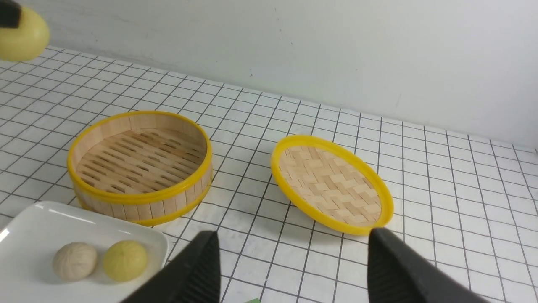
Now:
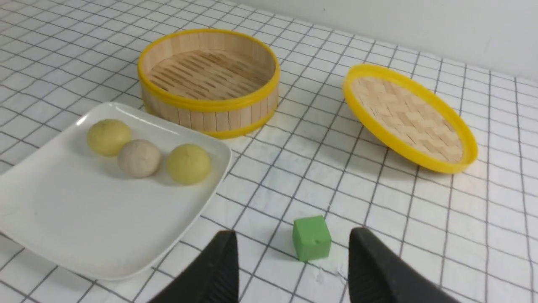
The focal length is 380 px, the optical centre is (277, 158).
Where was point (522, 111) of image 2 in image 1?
[431, 160]
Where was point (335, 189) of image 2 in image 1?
[271, 262]
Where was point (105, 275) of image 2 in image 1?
out of view
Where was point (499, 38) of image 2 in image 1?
[406, 94]
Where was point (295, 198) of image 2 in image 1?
[233, 277]
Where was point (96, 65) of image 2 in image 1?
[23, 155]
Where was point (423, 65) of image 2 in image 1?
[344, 122]
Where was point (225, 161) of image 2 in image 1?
[162, 250]
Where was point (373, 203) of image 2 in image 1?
[305, 272]
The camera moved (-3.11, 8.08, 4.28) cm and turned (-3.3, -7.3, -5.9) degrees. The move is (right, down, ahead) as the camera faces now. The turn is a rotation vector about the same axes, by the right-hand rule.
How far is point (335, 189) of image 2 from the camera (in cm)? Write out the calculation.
Match in image 1: (271, 262)
Lens distortion: small
Without the rotation = (271, 262) rotated by (3.3, 7.3, 5.9) degrees = (310, 241)
Parallax in y = 241 - 189 = 52 px
Pixels from centre = 241 - 158 = 83 px
Depth = (focal length × move down - pixels from centre × move ahead) / parallax = (380 × 8.08 - 83 × 4.28) / 52 = (3070.4 - 355.24) / 52 = 2715.16 / 52 = 52.2 cm
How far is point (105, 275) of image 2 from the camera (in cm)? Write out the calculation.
Match in image 1: out of view, so can't triangulate
Depth by eye ≈ 40.2 cm
